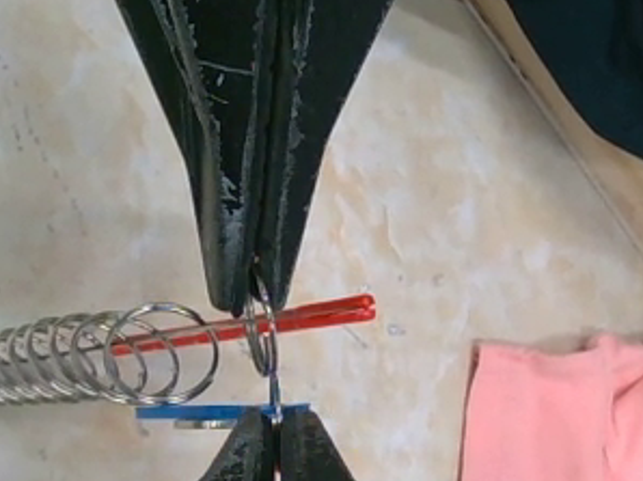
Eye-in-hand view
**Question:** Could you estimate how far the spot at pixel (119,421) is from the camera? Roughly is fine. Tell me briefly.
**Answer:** Relative to the camera, the spot at pixel (119,421) sits at a depth of 30 centimetres.

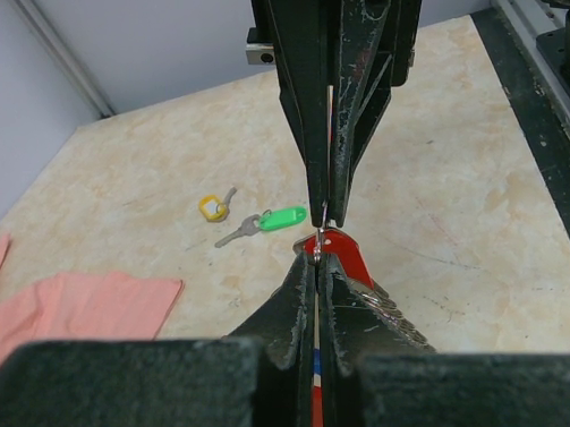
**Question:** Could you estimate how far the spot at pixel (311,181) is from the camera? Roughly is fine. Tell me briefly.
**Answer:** Relative to the camera, the spot at pixel (311,181) sits at a depth of 16 centimetres.

